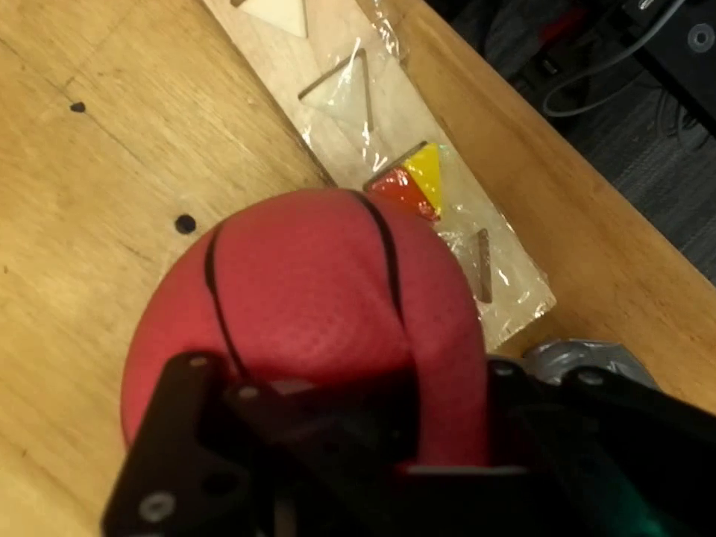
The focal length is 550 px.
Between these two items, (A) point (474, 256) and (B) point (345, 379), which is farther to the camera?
(A) point (474, 256)

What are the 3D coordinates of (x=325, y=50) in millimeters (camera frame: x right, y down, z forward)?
(-14, -94, 237)

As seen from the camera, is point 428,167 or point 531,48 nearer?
point 428,167

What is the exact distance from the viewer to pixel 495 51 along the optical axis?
117.8 centimetres

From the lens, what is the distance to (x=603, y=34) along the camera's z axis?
0.371 m

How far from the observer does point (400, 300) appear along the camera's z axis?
0.435 feet

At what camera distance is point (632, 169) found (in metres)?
1.253

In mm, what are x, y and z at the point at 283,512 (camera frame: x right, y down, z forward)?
(-14, 46, 101)

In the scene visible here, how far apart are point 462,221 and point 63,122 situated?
18.5 centimetres

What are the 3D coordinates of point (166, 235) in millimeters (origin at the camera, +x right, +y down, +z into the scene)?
(-89, -15, 249)

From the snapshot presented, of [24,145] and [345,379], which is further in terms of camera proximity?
[24,145]

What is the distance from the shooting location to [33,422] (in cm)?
24.9

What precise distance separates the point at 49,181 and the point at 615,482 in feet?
0.809

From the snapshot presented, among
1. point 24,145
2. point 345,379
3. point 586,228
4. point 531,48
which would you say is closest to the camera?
point 345,379

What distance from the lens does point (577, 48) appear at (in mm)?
407

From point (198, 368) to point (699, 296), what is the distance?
0.267 meters

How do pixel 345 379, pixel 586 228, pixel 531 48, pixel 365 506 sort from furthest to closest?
1. pixel 531 48
2. pixel 586 228
3. pixel 345 379
4. pixel 365 506

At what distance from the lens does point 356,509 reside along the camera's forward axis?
0.080m

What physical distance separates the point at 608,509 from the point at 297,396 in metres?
0.060

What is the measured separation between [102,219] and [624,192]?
1.243 meters

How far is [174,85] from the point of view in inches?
9.58

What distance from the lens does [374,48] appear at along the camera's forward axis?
0.817 ft

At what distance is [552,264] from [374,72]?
0.126 m
